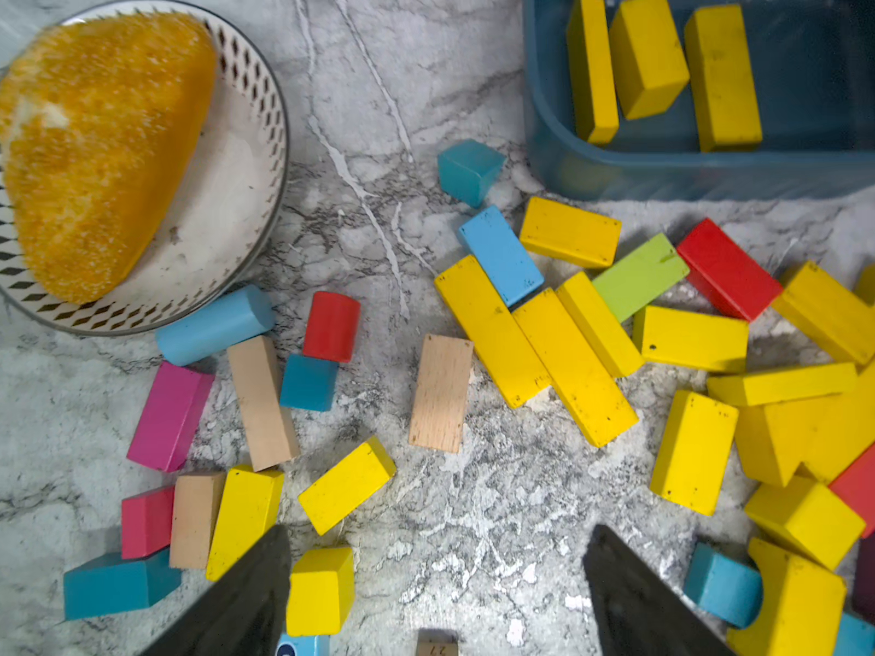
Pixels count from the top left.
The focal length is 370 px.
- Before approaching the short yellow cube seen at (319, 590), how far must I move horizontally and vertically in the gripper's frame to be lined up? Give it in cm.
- left by 6.0 cm, down by 11.4 cm
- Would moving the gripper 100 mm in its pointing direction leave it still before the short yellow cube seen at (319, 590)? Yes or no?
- no
